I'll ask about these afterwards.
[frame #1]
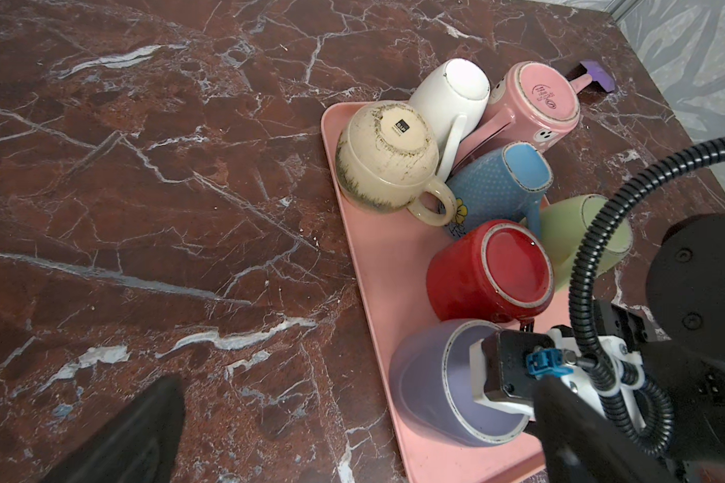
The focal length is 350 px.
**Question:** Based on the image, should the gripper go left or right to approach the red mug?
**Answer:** right

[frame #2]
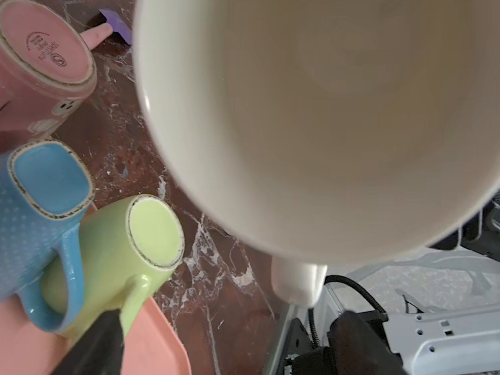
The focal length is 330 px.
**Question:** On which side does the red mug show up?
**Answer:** left

